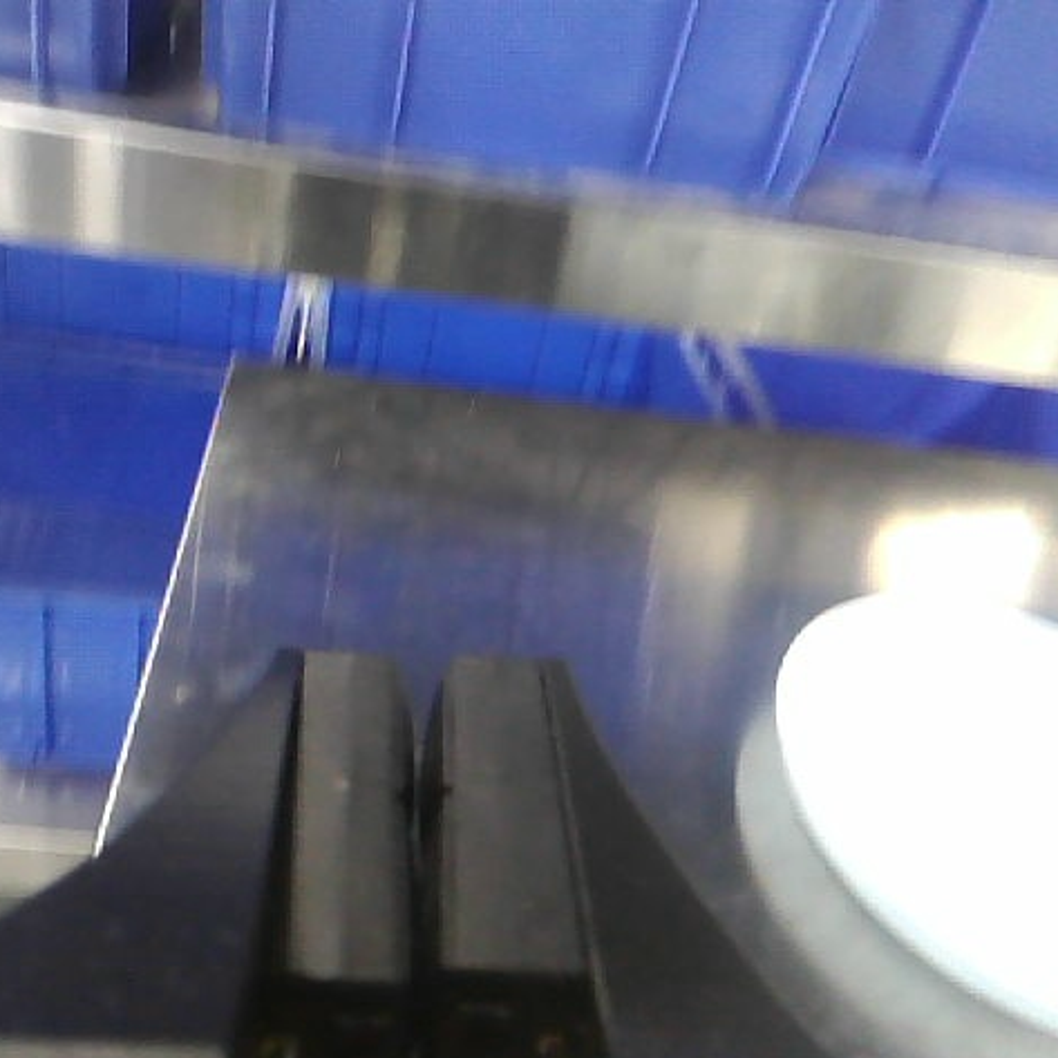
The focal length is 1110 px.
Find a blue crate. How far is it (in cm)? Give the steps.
Position in the image: (669, 90)
Edges: (222, 99), (837, 99)
Size in the image = 837 − 222 = 615 px
Actual size ≈ 31.1 cm
Distance = focal length × actual size ÷ size in the image = 1110 × 31.1 ÷ 615 = 56.1 cm
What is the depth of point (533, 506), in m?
0.498
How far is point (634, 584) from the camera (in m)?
0.461
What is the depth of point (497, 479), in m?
0.511
